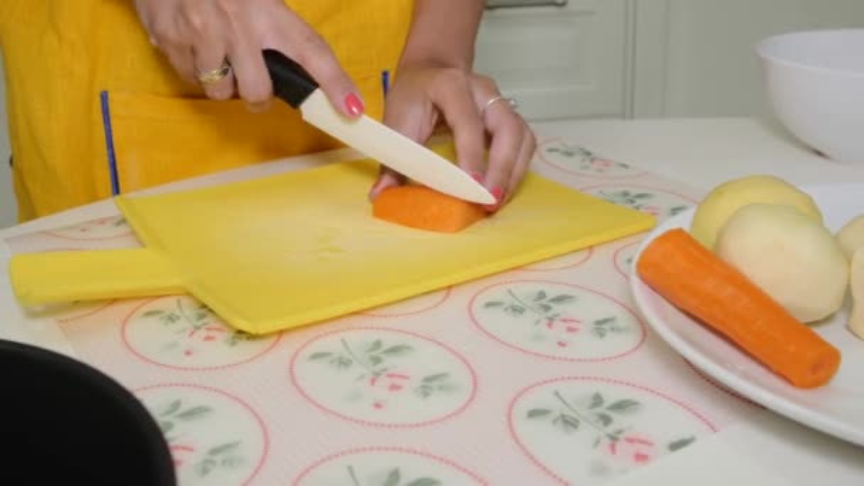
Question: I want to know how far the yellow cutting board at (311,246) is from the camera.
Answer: The yellow cutting board at (311,246) sits about 36.7 inches away.

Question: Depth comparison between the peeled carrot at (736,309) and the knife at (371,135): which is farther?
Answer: I'd go with the knife.

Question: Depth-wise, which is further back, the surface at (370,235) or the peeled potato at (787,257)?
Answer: That would be the surface at (370,235).

